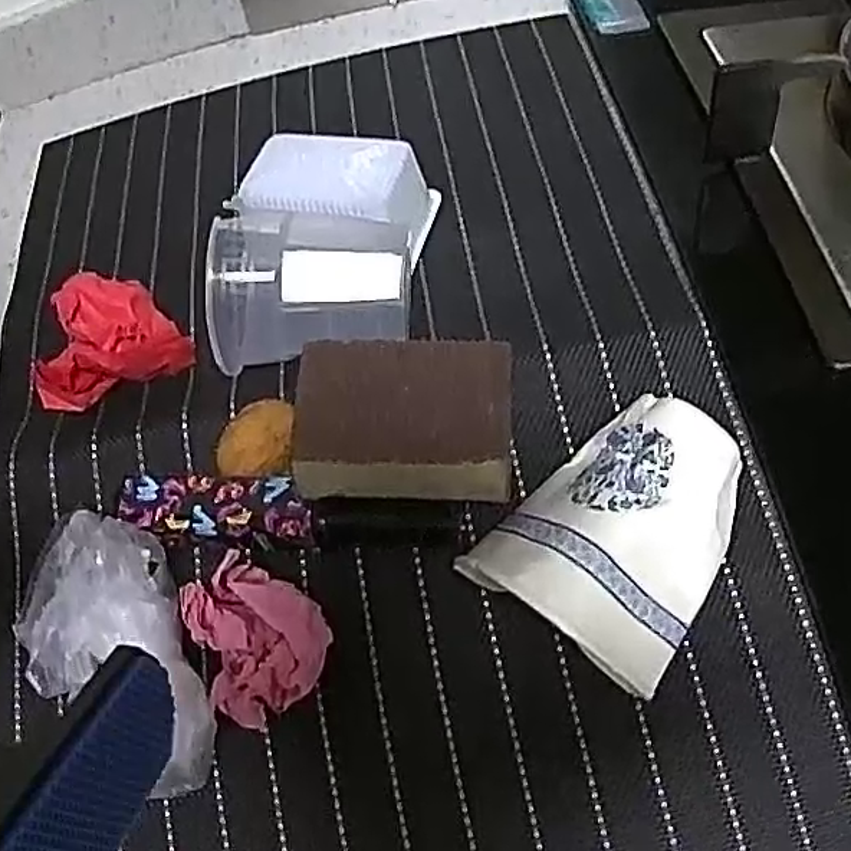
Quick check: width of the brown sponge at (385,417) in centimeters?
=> 6.8 cm
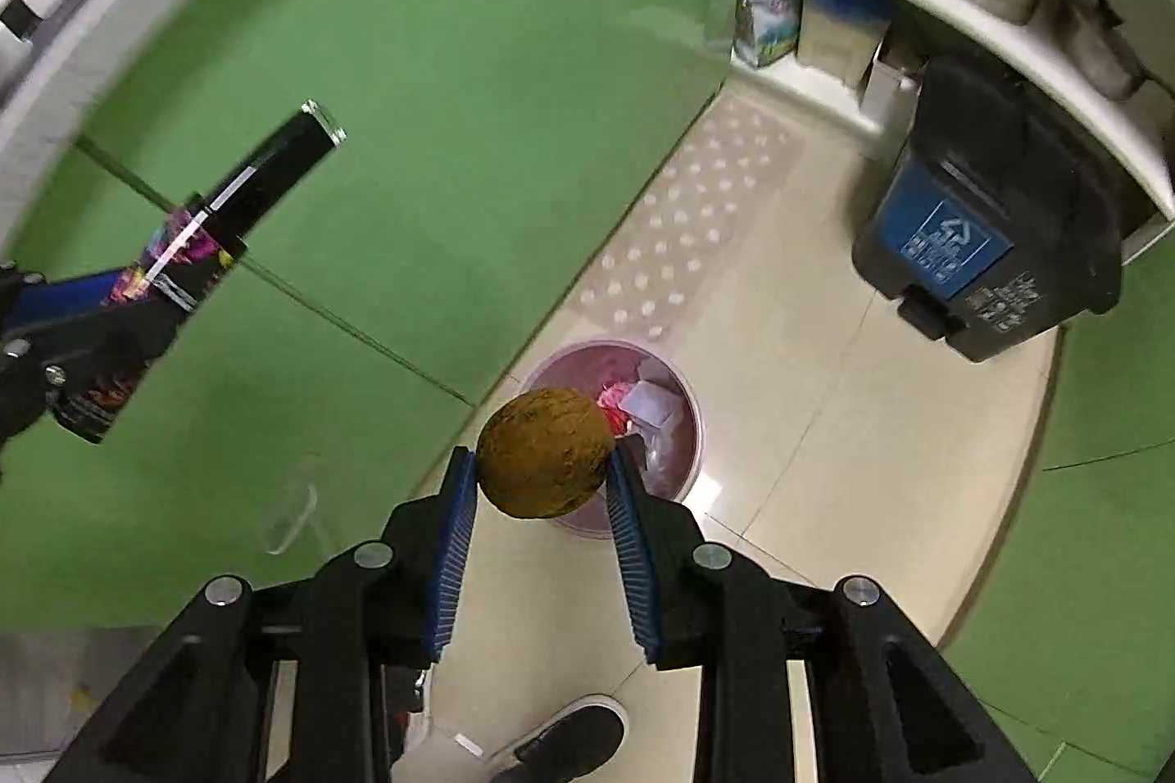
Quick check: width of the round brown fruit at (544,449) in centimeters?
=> 3.1 cm
